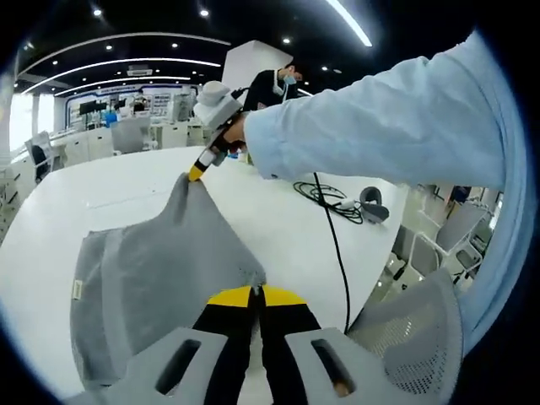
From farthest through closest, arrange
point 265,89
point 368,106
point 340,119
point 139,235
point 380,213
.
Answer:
1. point 265,89
2. point 380,213
3. point 139,235
4. point 340,119
5. point 368,106

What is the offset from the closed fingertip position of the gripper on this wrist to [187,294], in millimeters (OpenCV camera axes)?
(-112, 83, 103)

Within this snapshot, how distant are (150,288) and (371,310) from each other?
1.217 feet

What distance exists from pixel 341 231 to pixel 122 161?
1017 millimetres

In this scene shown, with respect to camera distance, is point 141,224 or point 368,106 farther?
point 141,224

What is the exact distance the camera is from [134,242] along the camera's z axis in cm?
27.9

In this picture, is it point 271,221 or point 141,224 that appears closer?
point 141,224

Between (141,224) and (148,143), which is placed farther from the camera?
(148,143)

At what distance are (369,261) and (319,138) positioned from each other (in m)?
0.346

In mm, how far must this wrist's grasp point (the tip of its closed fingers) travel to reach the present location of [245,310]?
46

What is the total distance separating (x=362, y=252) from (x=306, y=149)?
13.41 inches

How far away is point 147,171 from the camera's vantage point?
2.028 feet

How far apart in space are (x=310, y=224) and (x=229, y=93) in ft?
1.264

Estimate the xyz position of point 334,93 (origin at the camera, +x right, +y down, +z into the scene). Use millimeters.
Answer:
(86, -138, 175)

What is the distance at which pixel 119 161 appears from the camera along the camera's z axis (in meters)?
0.682

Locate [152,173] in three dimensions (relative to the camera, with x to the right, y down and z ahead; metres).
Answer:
(-0.449, -0.131, 0.613)

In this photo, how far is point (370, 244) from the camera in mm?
447

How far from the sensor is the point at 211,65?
419.5 centimetres

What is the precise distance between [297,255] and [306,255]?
0.023 m

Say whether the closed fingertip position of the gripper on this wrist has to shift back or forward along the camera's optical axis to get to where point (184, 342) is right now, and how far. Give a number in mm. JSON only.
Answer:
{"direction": "back", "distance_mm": 76}

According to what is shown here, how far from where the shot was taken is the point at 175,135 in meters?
2.317

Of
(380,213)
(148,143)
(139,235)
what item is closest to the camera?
(139,235)

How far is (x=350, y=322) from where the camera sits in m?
0.228

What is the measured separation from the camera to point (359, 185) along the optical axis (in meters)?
0.974

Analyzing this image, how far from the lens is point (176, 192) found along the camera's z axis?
1.122 feet

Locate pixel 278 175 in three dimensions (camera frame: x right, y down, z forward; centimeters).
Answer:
(2.1, -4.4, 26.4)

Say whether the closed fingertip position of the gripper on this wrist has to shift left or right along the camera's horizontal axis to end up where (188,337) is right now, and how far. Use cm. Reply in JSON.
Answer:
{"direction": "left", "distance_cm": 2.7}
